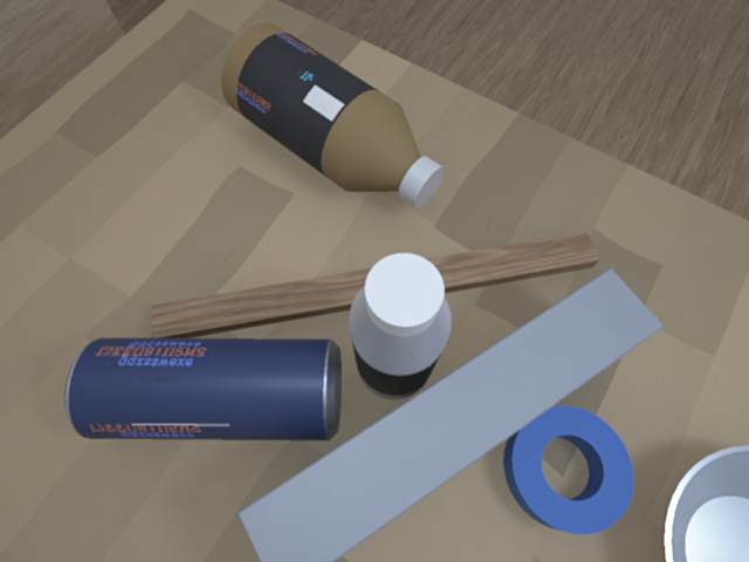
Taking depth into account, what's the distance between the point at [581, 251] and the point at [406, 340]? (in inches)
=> 6.8
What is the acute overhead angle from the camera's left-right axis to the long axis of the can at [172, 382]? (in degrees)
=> 0
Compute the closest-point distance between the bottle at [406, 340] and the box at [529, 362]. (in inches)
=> 0.3
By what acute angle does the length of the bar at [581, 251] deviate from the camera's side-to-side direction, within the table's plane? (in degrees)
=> 10
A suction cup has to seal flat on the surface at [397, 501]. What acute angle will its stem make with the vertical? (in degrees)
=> 0
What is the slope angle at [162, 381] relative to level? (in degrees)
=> 3
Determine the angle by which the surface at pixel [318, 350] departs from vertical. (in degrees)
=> 53
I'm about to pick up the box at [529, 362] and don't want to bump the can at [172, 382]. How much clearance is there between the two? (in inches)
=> 0.4
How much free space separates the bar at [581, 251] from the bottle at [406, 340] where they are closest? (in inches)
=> 0.6
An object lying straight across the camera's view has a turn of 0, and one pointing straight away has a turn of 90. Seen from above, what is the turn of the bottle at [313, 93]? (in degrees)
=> 40
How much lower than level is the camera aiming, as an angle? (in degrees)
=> 67
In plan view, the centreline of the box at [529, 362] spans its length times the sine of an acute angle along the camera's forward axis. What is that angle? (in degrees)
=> 32
